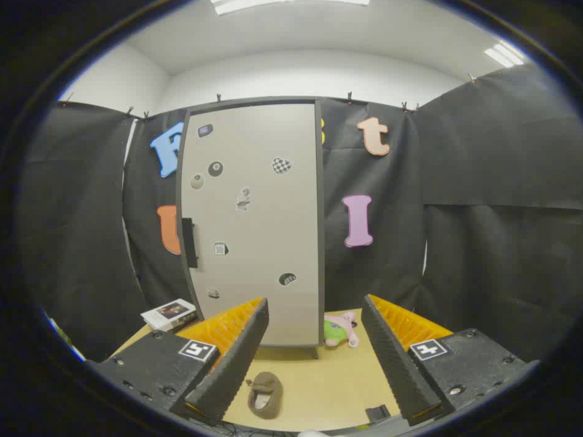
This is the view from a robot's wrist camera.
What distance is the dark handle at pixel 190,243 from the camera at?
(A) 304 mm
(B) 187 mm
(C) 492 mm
C
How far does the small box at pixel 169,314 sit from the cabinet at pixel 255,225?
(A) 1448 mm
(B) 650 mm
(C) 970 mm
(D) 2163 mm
B
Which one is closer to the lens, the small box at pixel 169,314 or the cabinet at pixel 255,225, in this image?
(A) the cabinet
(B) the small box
A
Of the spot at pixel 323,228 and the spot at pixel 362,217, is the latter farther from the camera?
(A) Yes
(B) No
A
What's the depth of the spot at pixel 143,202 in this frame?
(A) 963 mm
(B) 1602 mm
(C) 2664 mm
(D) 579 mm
A
